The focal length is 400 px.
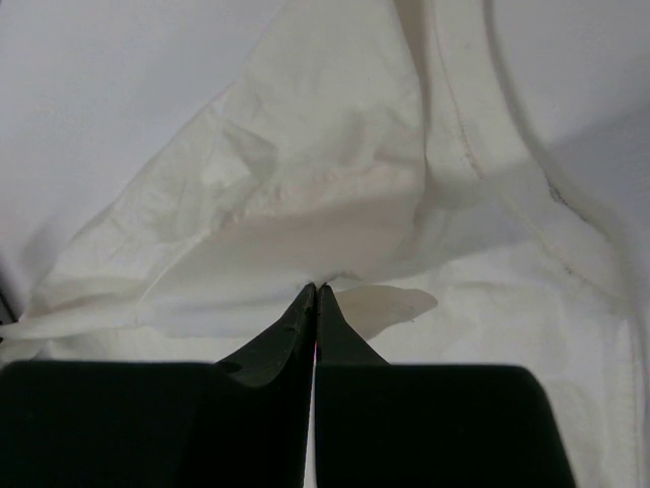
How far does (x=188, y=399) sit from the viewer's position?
0.105 ft

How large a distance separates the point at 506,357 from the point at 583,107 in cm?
13.3

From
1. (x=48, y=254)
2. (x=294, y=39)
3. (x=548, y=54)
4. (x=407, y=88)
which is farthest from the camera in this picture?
(x=48, y=254)

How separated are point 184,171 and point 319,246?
0.14 meters

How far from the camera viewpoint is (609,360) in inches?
7.59

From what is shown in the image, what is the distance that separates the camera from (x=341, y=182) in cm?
22.3

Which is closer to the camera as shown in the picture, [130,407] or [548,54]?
[130,407]

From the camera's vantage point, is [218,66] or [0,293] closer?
[218,66]

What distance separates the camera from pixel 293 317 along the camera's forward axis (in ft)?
0.35

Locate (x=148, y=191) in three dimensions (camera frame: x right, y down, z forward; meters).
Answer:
(-0.153, -0.041, 0.327)

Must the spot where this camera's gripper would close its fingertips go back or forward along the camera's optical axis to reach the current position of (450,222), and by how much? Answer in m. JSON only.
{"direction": "forward", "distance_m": 0.065}

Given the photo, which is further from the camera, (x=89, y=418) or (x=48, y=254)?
(x=48, y=254)

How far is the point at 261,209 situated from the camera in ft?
0.80

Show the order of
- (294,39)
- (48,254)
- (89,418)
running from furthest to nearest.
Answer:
1. (48,254)
2. (294,39)
3. (89,418)

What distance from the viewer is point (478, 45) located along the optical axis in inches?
7.13

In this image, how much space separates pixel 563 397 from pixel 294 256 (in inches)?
6.42

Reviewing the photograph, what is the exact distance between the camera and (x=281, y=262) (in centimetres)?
22.8

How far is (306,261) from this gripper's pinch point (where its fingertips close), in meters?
0.07

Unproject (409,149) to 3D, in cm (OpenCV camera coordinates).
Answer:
(4.0, -4.8, 21.0)

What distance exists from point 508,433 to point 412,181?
190mm

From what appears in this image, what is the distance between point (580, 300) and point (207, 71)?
0.855 ft

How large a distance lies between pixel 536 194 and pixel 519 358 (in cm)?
9.1

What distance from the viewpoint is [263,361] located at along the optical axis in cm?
7.8

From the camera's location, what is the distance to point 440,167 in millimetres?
207

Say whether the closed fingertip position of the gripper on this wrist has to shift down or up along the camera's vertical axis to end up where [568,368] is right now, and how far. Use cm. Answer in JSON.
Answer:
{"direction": "down", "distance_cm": 4.7}

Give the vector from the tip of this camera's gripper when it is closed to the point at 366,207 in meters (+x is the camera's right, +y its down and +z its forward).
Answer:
(0.023, -0.037, 0.070)

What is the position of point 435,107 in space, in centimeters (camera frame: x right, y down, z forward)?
(5.1, -6.7, 19.9)
